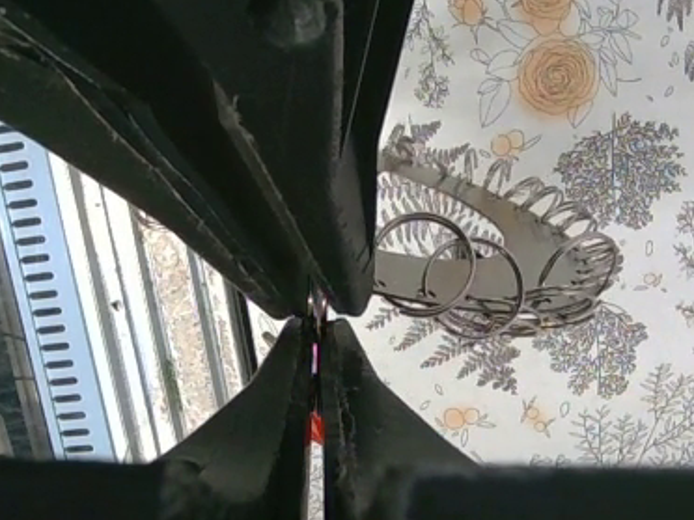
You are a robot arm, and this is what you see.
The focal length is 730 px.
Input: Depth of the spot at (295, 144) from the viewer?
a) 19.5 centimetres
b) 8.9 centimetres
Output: b) 8.9 centimetres
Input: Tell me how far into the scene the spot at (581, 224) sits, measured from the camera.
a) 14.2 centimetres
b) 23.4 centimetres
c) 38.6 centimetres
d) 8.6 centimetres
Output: c) 38.6 centimetres
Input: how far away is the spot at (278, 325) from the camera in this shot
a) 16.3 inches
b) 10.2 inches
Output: a) 16.3 inches
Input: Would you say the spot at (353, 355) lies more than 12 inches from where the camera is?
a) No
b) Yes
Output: a) No
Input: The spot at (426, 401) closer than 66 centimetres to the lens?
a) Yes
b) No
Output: a) Yes
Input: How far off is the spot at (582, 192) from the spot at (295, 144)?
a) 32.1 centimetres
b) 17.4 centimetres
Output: a) 32.1 centimetres
